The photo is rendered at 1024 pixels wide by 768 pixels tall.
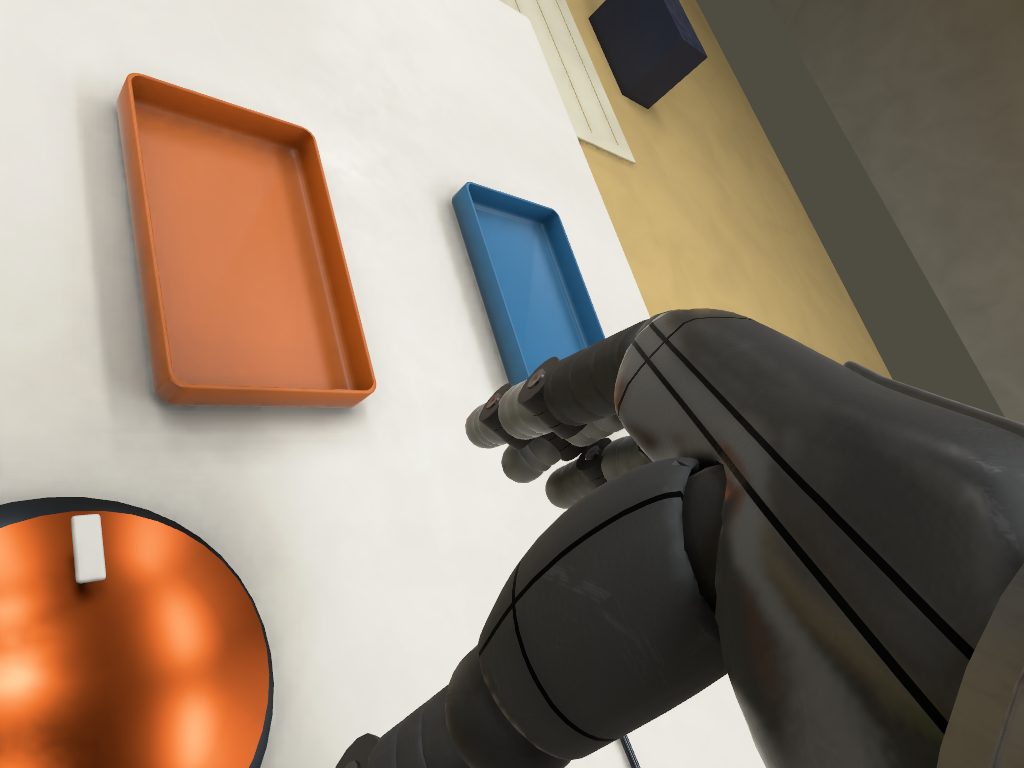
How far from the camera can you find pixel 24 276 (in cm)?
36.4

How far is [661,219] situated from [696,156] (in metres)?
0.917

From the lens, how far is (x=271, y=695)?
0.335 m

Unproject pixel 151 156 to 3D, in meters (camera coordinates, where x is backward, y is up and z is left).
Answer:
(-0.446, 0.145, 0.229)

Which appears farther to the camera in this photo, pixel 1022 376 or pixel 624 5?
pixel 1022 376

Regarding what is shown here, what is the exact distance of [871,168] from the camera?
7119 mm

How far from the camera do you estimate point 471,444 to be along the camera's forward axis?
52.8 centimetres

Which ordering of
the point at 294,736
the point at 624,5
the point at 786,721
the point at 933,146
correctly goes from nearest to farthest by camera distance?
the point at 786,721
the point at 294,736
the point at 624,5
the point at 933,146

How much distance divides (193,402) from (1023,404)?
24.382ft

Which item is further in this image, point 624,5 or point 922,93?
point 922,93

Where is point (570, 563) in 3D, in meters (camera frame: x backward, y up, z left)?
(-0.080, -0.020, -0.007)

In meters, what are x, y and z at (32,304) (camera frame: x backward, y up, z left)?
(-0.360, 0.041, 0.246)

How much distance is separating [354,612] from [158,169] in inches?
11.89

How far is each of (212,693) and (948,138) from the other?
8.041 meters

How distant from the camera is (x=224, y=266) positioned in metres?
0.446

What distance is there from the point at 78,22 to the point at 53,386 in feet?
0.876

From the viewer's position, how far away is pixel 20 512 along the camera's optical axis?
0.298m

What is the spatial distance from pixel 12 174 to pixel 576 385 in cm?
39.4

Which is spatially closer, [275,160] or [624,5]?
[275,160]

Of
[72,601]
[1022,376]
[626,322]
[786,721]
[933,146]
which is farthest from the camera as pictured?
[933,146]

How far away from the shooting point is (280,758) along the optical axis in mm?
343

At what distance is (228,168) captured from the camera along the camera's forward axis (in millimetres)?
485

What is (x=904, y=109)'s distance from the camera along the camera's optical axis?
6925mm
